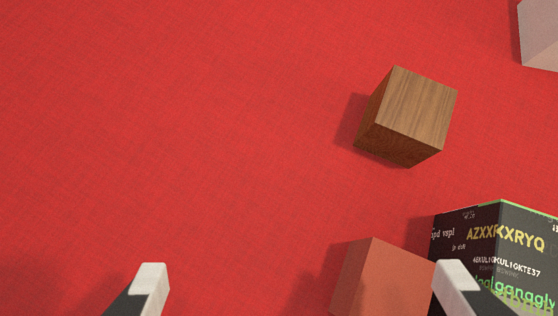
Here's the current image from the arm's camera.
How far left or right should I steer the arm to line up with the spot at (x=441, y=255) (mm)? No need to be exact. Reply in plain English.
Roughly 84 mm to the right for the spot at (x=441, y=255).
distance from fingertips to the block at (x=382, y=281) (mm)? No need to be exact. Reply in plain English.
Looks like 64 mm.
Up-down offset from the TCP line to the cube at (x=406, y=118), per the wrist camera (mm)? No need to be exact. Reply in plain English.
Target offset 29 mm up.
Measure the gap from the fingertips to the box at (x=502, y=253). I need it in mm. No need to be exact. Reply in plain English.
96 mm.
